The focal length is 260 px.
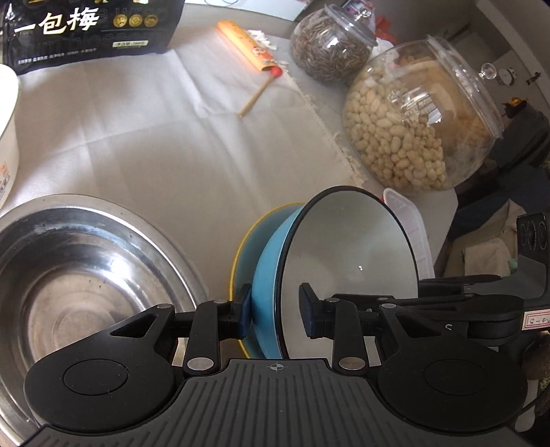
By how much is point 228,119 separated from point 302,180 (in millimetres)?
119

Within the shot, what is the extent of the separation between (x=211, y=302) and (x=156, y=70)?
1.011ft

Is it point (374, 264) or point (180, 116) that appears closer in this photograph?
point (374, 264)

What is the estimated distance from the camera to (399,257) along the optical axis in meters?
0.186

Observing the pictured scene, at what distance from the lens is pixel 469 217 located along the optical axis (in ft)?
4.406

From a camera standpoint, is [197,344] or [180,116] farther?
[180,116]

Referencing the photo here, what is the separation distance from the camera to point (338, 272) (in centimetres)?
20.0

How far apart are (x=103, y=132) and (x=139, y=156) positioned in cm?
5.0

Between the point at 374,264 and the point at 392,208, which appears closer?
the point at 374,264

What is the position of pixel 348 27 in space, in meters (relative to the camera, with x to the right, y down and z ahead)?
(0.135, -0.368, 0.356)

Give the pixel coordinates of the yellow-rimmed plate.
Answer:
[241,254]

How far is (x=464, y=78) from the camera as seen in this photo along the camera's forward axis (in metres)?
0.254

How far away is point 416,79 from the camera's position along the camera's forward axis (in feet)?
0.971

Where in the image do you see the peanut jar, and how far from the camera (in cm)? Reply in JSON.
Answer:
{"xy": [423, 124], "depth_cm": 31.8}

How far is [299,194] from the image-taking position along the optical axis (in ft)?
0.997

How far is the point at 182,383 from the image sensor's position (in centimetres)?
5.3

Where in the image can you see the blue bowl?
(272,275)

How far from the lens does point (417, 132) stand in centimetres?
32.2

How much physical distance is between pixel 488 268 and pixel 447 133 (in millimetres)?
1110

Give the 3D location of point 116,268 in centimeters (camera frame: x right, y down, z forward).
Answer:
(-10.9, 2.8, 15.0)

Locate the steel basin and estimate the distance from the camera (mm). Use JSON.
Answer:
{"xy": [86, 268], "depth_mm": 144}
